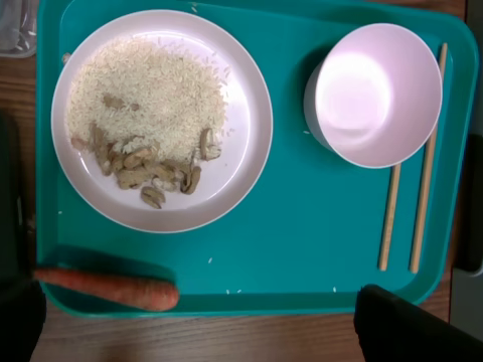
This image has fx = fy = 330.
For the part of the round white plate seen at (167, 26) to be deleted by the crop, which half of the frame should be trimmed off, left or right?
A) right
B) left
=> B)
If this photo were placed immediately to the right of another photo, would the round white plate seen at (167, 26) be closer to the join than to this photo's outer edge?
A) no
B) yes
=> B)
